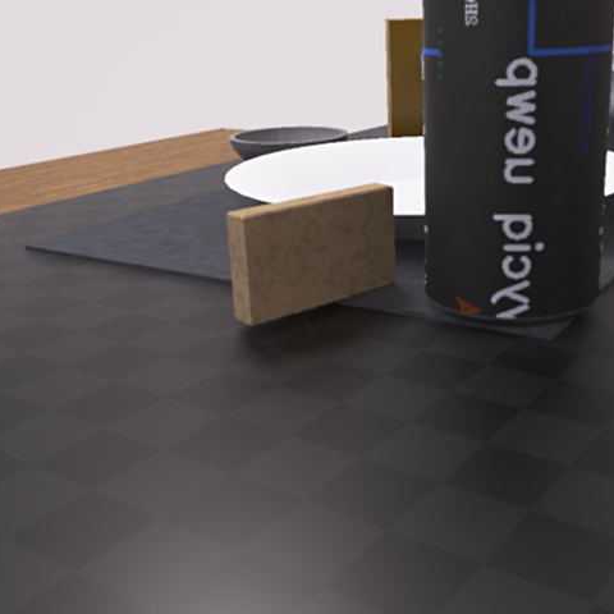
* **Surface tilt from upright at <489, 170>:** 0°
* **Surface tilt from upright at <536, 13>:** 0°
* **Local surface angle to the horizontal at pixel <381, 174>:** 19°
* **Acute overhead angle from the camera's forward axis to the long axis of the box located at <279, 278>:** 53°
